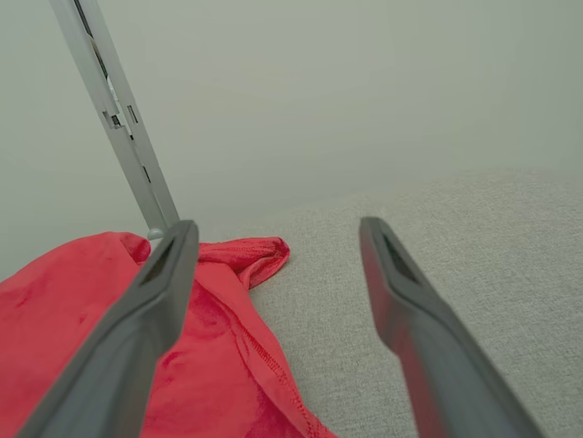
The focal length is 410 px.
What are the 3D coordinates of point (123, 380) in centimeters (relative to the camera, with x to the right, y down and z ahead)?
(-2.8, 2.7, 6.6)

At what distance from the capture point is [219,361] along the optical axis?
27.8 cm

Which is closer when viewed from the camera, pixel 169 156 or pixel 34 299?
pixel 34 299

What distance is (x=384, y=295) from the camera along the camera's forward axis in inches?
3.46

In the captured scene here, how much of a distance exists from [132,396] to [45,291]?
40.5 cm

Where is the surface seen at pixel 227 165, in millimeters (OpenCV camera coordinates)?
(-132, -109, 824)

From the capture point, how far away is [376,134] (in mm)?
821

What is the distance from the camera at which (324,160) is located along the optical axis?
2.748 ft

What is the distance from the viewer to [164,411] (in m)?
0.257

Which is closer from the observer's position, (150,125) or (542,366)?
(542,366)

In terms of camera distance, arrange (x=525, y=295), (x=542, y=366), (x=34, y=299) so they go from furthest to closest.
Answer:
(x=34, y=299) → (x=525, y=295) → (x=542, y=366)

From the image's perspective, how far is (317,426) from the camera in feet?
0.767

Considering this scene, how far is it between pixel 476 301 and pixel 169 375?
0.742ft

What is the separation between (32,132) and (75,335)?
1.961 ft

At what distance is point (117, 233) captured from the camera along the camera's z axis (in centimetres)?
42.1

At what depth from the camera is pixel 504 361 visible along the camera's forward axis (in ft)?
0.860

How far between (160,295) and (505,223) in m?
0.387

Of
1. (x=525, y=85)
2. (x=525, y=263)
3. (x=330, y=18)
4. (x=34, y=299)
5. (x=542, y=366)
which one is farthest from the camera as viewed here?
(x=525, y=85)

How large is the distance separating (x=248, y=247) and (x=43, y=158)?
0.632 metres

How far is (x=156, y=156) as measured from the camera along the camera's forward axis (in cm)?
80.4

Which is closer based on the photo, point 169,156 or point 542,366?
point 542,366

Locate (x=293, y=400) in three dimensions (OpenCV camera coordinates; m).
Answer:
(0.001, 0.103, 0.236)
